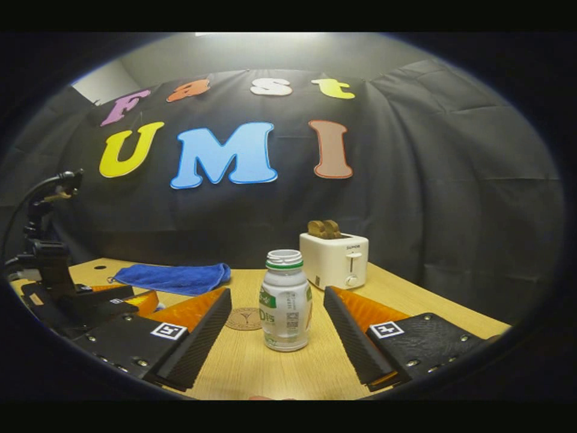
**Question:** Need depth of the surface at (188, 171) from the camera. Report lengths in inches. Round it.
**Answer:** 21 in.

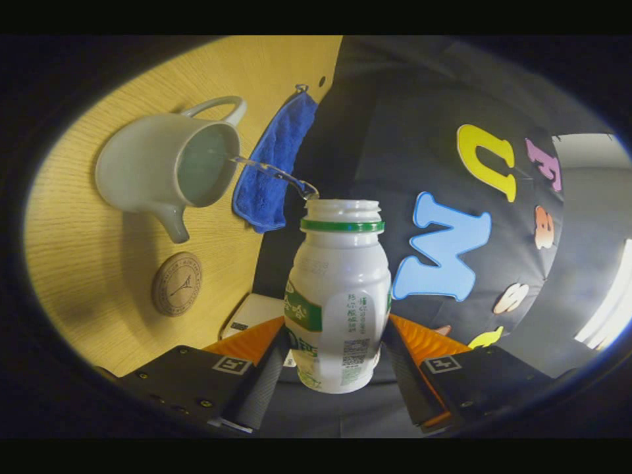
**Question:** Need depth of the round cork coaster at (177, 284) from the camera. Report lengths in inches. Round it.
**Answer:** 7 in.

